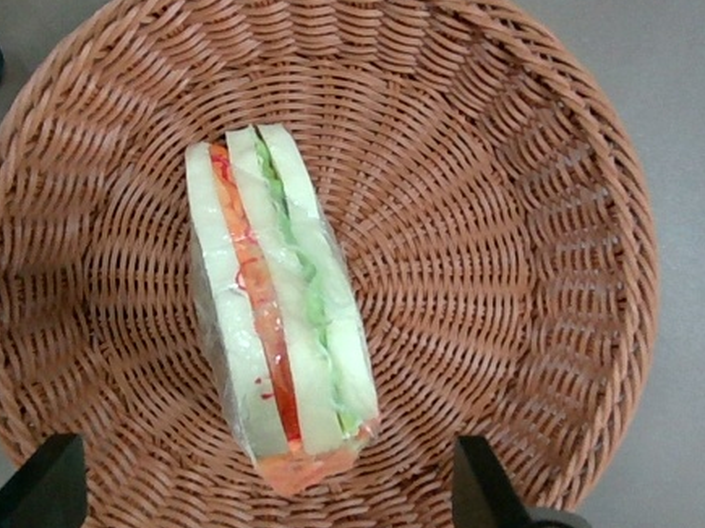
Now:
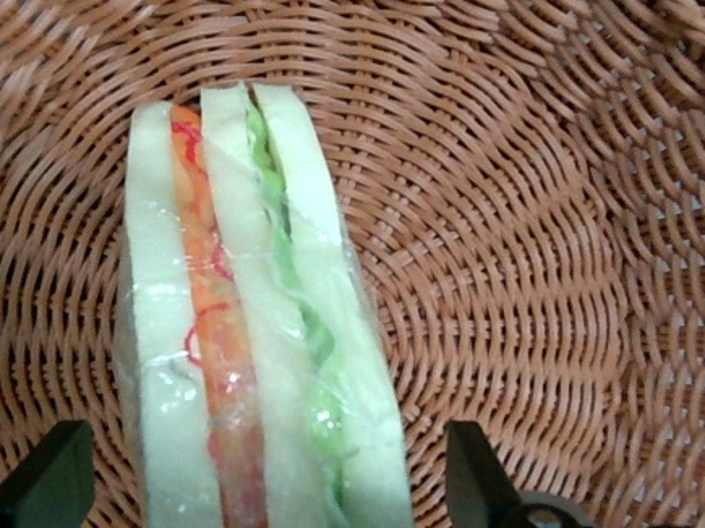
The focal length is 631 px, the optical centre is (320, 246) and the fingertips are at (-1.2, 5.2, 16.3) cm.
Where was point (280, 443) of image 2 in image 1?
[291, 320]
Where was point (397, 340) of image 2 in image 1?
[370, 279]
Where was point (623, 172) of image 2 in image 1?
[513, 150]
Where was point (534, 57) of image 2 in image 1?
[443, 80]
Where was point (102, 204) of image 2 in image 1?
[171, 211]
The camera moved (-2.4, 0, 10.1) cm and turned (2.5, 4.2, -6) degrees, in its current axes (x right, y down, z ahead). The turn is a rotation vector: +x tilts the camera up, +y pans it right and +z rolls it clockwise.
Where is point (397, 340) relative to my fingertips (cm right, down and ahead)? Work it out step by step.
Match in image 1: (370, 279)
Lens distortion: small
With the camera's turn undone = (370, 279) rotated by (-2.5, -4.2, 6) degrees = (319, 309)
Shift in x = 319 - 397 = -78 px
Pixels from centre = 319 - 320 = -1 px
Depth = (focal length * move right - pixels from centre * move ahead) / shift = (631 * (-2.4) - (-1) * 10.1) / (-78) = (-1514.4 - (-10.1)) / (-78) = -1504.3 / (-78) = 19.3 cm
Right of the camera = (x - centre x) * depth / focal length = (397 - 320) * 19.3 / 631 = 2.4 cm
Down from the camera = (y - centre y) * depth / focal length = (340 - 246) * 19.3 / 631 = 2.9 cm
From the fingertips = (right, down, depth) - fingertips = (2.4, 2.9, 19.3) - (-1.2, 5.2, 16.3) = (3.6, -2.3, 3.0) cm
Would closing now pinch that exact spot? no
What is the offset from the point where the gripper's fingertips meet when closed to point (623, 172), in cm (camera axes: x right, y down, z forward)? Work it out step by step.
Match in image 1: (513, 150)
Lens distortion: small
With the camera's turn undone = (513, 150) rotated by (-2.5, -4.2, 6) degrees = (470, 197)
Shift in x = 470 - 623 = -153 px
Pixels from centre = 470 - 320 = 150 px
Depth = (focal length * move right - pixels from centre * move ahead) / shift = (631 * (-2.4) - 150 * 10.1) / (-153) = (-1514.4 - 1515) / (-153) = -3029.4 / (-153) = 19.8 cm
Right of the camera = (x - centre x) * depth / focal length = (623 - 320) * 19.8 / 631 = 9.5 cm
Down from the camera = (y - centre y) * depth / focal length = (172 - 246) * 19.8 / 631 = -2.3 cm
From the fingertips = (right, down, depth) - fingertips = (9.5, -2.3, 19.8) - (-1.2, 5.2, 16.3) = (10.7, -7.5, 3.5) cm
Would closing now pinch that exact spot? no
